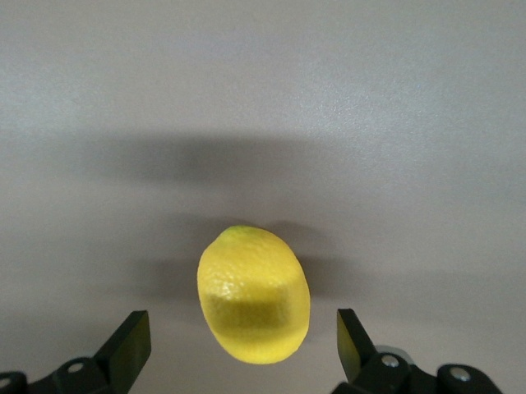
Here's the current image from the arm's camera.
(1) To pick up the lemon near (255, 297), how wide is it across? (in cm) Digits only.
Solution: 5.7
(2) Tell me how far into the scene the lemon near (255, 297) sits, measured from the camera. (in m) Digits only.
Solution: 0.155
